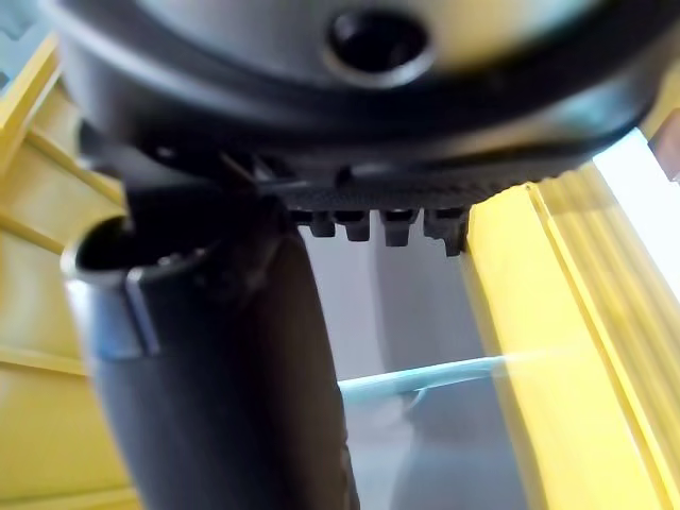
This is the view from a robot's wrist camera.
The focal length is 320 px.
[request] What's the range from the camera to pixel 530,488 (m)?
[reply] ~0.164 metres
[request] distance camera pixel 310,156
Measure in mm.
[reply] ~63 millimetres
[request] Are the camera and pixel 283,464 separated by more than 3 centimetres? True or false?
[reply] True
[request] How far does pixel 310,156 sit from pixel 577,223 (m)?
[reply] ~0.092 metres
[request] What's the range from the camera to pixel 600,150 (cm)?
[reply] ~6.6 centimetres
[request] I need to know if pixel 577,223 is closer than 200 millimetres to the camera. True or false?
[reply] True
